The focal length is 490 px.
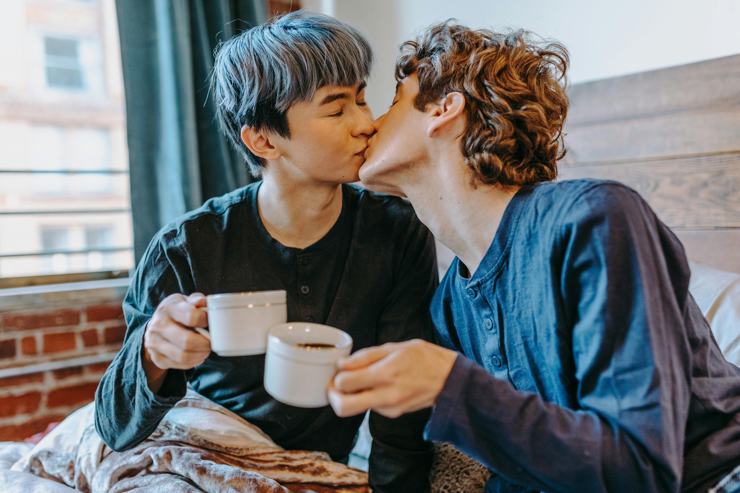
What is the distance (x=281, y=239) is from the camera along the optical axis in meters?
1.25

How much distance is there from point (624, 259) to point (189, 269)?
940mm

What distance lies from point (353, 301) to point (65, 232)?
5.83ft

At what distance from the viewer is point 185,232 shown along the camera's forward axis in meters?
1.18

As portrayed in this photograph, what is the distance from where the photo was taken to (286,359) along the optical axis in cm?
62

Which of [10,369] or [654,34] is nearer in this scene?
[654,34]

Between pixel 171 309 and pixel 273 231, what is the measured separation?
49cm

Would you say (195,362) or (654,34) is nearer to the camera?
(195,362)

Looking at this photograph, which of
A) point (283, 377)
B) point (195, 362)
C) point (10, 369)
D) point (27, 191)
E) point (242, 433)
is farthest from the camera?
point (27, 191)

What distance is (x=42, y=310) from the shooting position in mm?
1896

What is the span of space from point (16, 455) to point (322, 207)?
1131 millimetres

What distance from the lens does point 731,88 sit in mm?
1292

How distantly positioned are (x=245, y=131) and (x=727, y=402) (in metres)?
1.16

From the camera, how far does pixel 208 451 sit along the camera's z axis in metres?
1.08

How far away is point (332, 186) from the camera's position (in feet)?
4.07

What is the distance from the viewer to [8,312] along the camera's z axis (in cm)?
183

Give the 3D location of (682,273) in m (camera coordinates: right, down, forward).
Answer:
(0.47, 0.04, 0.74)

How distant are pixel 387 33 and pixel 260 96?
1266mm

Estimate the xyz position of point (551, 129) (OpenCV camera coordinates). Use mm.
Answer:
(383, -248, 1029)

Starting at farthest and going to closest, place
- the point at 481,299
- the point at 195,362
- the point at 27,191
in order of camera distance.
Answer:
the point at 27,191 → the point at 481,299 → the point at 195,362

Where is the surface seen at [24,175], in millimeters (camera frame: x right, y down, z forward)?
(-1542, -316, 2178)

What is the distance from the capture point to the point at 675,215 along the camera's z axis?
4.70 feet

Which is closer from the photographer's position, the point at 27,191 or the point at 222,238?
the point at 222,238
